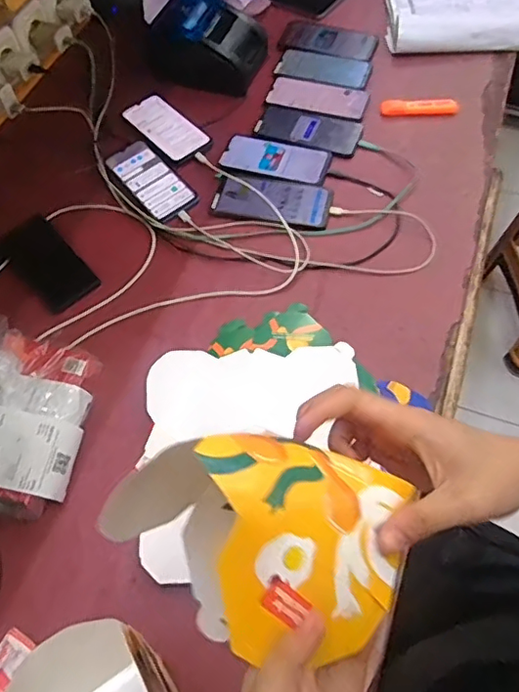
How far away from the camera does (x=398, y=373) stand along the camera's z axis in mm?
687

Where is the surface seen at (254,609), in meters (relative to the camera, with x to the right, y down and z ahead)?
(-0.003, 0.123, 0.271)

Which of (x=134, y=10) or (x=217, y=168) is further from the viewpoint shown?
(x=134, y=10)

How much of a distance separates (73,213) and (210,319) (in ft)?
0.899

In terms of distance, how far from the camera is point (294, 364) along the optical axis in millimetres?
677

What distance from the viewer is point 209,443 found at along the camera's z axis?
269 millimetres

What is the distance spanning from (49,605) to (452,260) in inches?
25.41

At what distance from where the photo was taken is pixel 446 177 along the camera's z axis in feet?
2.754

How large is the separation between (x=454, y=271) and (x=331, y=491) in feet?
1.794

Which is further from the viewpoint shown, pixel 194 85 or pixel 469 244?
pixel 194 85

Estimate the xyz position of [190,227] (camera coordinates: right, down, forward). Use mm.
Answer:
(-101, -173, 800)

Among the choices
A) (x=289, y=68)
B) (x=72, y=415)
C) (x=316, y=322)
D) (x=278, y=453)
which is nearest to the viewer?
(x=278, y=453)

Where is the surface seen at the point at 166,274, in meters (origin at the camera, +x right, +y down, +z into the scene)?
(-0.130, -0.101, 0.770)

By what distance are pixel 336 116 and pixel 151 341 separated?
48.5 cm

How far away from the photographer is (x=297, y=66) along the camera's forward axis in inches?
37.98

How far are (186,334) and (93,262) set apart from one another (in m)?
0.183

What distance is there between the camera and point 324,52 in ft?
3.280

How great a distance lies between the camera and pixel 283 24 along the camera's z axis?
104.1cm

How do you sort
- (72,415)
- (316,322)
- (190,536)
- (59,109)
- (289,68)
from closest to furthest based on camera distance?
1. (190,536)
2. (72,415)
3. (316,322)
4. (59,109)
5. (289,68)

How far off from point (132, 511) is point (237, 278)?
465 mm

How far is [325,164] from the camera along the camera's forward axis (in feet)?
2.781

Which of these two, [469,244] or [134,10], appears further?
[134,10]

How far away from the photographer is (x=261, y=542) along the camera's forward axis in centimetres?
26.9
